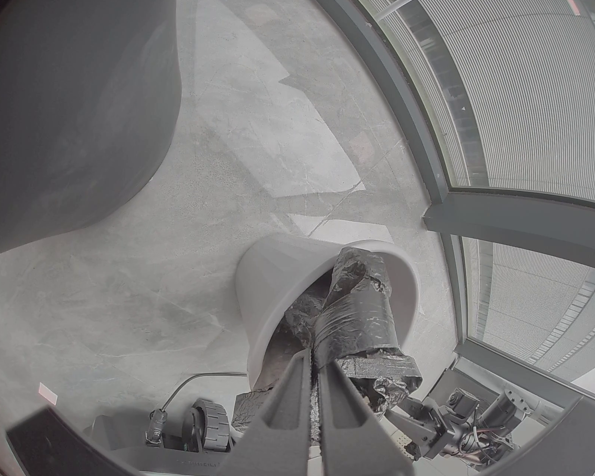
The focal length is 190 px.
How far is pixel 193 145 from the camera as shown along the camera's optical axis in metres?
0.286

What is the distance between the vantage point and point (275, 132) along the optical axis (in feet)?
1.118

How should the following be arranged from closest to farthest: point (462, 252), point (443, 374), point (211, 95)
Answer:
point (211, 95) < point (462, 252) < point (443, 374)

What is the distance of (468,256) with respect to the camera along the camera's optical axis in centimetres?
69.3

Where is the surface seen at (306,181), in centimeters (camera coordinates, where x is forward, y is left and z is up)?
(38.4, -1.7, 11.5)

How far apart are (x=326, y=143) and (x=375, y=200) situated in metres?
0.194

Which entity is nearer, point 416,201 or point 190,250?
point 190,250

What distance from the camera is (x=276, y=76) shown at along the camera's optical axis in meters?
0.319

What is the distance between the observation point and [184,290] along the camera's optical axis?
31.4 cm

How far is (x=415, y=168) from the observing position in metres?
0.531

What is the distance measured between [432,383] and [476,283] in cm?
109.0

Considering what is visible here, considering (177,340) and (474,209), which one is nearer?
(177,340)

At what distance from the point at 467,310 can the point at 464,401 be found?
122.3cm

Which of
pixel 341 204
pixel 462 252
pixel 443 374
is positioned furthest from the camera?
pixel 443 374

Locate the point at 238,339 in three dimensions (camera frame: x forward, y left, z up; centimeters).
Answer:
(37.1, 12.7, -21.4)

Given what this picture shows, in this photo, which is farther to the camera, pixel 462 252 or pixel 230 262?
pixel 462 252

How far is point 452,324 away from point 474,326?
264mm

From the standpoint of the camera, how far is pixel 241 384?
0.386 metres

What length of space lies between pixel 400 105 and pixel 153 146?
0.568 metres

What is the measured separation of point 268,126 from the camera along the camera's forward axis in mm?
333

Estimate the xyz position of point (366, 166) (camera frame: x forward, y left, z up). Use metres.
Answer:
(0.444, -0.166, 0.177)

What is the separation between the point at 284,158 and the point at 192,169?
166 mm

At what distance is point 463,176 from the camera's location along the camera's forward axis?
1.638ft
